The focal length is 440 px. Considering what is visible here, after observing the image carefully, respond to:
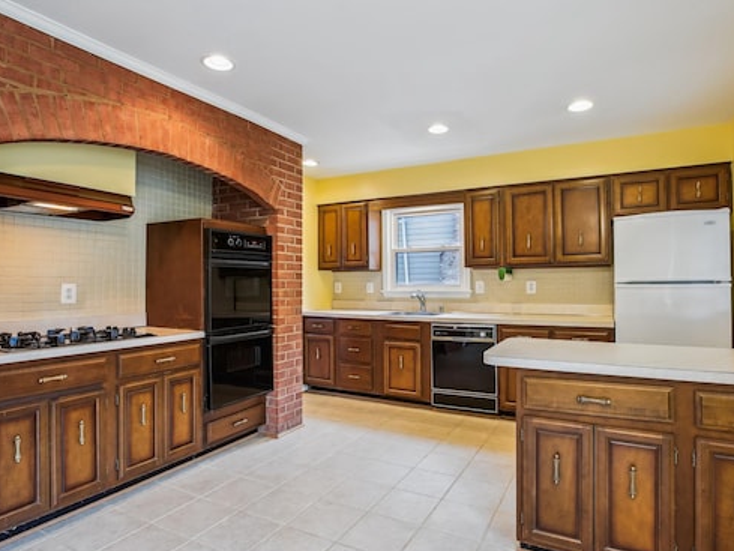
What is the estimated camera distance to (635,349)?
211cm

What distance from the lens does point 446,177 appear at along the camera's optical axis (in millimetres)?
4808

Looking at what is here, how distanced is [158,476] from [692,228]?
418cm

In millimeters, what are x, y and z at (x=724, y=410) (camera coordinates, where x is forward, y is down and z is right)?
(1600, 504, 1332)

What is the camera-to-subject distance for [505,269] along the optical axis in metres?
4.52

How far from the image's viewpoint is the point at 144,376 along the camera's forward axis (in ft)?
8.93

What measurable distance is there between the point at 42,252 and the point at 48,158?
69cm

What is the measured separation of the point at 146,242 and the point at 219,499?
77.6 inches

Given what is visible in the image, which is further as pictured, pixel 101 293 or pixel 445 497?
pixel 101 293

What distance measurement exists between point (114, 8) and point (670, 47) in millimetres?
2889

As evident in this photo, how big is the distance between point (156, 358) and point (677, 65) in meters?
3.66

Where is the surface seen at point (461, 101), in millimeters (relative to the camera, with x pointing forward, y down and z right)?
(3209, -1258, 687)

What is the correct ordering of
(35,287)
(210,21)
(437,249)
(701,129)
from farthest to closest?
(437,249) → (701,129) → (35,287) → (210,21)

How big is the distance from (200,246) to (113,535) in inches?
68.1

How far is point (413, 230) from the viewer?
5.16 m

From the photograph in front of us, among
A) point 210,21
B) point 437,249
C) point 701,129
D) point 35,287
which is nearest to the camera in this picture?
point 210,21

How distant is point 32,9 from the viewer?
6.98ft

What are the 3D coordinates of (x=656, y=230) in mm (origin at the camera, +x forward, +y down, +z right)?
(3441, -355, 2293)

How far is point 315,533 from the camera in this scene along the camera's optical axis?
7.13 feet

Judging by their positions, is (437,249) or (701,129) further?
(437,249)

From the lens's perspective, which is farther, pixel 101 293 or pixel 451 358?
pixel 451 358

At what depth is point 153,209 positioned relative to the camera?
11.5ft

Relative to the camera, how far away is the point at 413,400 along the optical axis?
4362 millimetres
